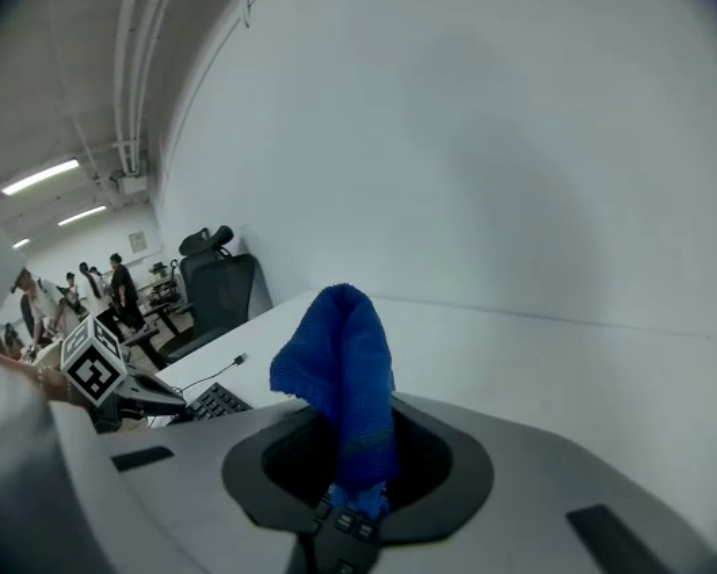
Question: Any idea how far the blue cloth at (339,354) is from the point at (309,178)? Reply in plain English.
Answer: My estimate is 62.7 cm.

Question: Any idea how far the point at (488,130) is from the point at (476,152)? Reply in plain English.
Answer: My estimate is 4.9 cm.

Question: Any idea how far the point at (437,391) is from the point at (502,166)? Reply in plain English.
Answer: My estimate is 40.6 cm.

